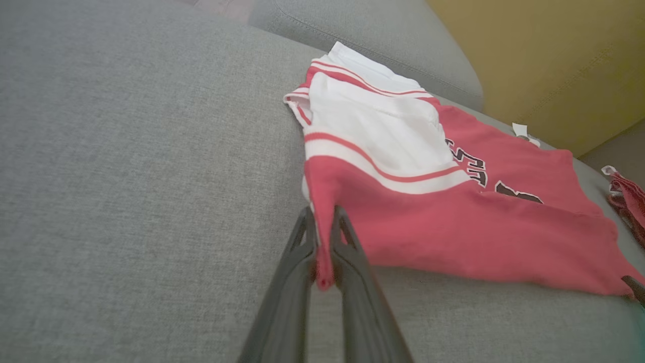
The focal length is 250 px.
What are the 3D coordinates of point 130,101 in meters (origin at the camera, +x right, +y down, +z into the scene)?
(-0.128, -0.061, 0.160)

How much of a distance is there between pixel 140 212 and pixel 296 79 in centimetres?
17.9

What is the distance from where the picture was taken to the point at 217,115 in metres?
0.177

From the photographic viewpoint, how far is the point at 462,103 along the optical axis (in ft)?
1.848

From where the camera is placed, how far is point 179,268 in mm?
119

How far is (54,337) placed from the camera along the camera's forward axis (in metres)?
0.091

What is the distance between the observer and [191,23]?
9.45 inches

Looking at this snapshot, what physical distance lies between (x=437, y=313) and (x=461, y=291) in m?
0.029

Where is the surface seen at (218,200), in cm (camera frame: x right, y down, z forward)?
(-6.0, 0.5, 14.2)

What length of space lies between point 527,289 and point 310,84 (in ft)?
0.825

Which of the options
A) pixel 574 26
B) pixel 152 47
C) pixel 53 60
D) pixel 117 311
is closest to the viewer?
pixel 117 311

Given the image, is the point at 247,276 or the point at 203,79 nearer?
the point at 247,276

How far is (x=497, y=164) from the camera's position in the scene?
276 millimetres

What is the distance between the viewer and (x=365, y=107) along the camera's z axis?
0.218 meters

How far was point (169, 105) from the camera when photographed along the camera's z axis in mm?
168

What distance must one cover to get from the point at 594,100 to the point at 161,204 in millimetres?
790

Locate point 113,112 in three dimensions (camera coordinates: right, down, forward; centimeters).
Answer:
(-13.2, -5.1, 15.1)

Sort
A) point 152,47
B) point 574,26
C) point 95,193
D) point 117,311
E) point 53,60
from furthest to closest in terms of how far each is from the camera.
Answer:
point 574,26, point 152,47, point 53,60, point 95,193, point 117,311

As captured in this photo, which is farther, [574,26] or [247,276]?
[574,26]

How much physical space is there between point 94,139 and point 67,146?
0.013 metres

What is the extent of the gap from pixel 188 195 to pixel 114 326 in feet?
0.224

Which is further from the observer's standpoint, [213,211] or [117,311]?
[213,211]

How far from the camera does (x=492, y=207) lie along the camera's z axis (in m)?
0.215
